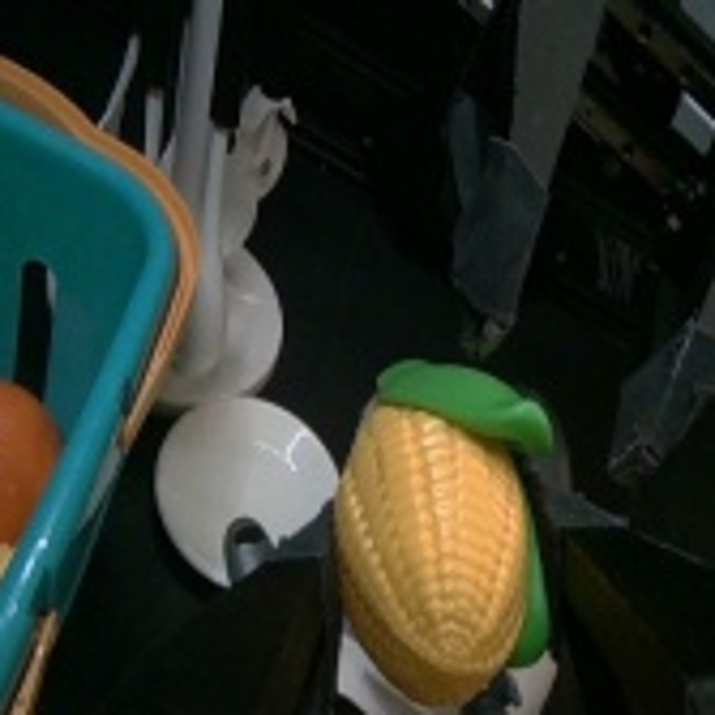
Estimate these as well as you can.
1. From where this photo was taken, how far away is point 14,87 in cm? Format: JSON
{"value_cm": 28.3}
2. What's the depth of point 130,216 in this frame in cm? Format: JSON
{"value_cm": 26.6}
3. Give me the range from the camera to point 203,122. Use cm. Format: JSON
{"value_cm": 33.6}
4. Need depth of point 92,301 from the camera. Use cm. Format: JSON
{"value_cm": 28.4}
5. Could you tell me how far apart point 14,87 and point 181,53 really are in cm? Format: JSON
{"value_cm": 7.5}
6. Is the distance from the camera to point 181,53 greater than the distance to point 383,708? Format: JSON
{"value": true}
